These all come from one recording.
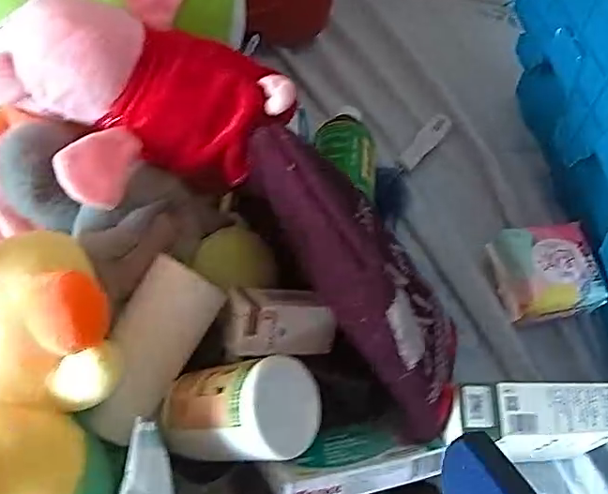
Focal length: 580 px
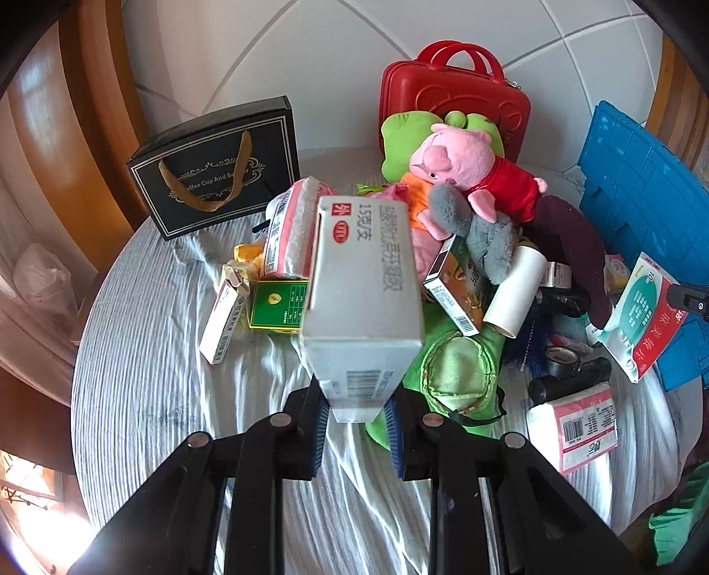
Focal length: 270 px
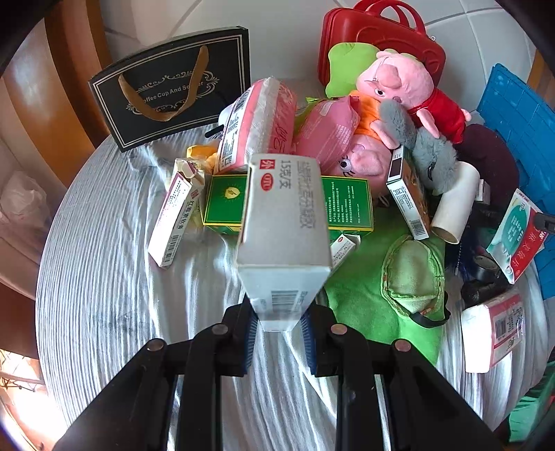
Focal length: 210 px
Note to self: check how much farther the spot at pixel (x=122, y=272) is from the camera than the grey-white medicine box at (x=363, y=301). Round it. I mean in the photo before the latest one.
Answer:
Approx. 13 inches
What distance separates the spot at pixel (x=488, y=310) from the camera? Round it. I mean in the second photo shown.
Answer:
Approx. 11 inches
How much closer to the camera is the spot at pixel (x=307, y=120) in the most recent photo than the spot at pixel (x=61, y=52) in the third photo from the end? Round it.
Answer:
2 inches
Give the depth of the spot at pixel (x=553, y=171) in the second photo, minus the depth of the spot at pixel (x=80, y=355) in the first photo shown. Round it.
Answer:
15 inches
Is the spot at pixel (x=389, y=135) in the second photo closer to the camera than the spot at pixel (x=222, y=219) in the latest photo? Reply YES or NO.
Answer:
NO
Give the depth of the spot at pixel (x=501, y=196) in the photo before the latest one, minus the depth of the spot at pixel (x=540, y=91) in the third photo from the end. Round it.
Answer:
-9 inches
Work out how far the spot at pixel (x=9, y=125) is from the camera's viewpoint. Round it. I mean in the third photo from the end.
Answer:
Approx. 13 inches
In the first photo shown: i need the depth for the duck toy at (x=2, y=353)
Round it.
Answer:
Approx. 9 inches
